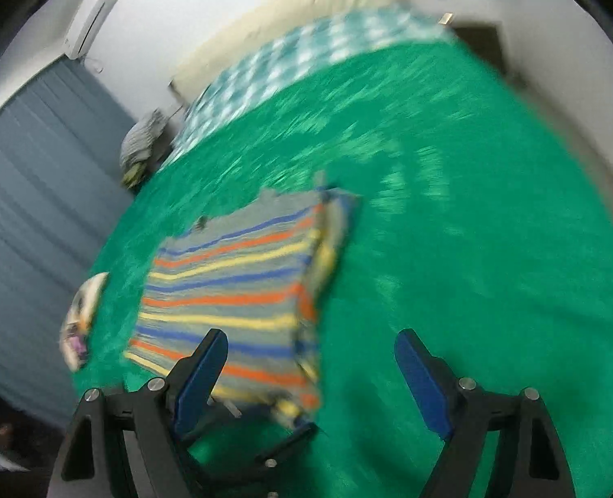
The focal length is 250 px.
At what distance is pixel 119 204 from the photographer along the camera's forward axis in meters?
1.688

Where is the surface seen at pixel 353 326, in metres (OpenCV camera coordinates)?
(0.036, 0.059, 0.184)

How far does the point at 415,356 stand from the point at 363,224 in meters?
0.162

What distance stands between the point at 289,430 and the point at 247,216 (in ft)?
0.889

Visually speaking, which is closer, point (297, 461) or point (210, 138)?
point (297, 461)

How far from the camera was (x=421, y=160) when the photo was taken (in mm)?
238

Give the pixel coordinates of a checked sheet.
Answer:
(306, 59)

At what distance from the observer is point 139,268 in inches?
20.25

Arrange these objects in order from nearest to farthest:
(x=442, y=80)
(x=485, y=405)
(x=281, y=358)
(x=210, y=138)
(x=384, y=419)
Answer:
1. (x=485, y=405)
2. (x=384, y=419)
3. (x=281, y=358)
4. (x=442, y=80)
5. (x=210, y=138)

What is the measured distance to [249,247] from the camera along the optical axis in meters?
0.301

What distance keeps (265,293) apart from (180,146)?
1.617 meters

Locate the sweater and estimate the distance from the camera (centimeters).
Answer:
(241, 287), 26.5 centimeters

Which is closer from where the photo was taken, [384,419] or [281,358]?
[384,419]

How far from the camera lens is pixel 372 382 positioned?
0.150m

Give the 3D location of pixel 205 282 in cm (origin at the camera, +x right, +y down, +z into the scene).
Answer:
(-13.3, 4.2, 30.8)

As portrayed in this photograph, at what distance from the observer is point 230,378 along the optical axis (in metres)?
0.205

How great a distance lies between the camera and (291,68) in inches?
35.88

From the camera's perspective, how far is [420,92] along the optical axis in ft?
1.053

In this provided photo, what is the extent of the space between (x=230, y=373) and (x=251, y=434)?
6.2cm
